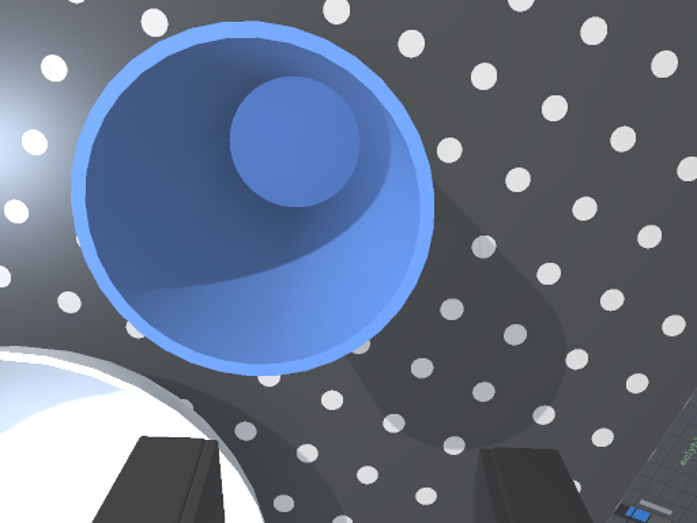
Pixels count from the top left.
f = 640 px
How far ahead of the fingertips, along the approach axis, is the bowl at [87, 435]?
15.0 cm.
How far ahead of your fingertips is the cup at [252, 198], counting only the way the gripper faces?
16.1 cm.
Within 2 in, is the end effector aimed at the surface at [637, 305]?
No.
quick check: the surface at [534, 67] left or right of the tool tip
Right.
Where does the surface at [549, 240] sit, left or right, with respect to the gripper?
Right.
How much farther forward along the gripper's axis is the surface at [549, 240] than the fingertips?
17.0 cm.
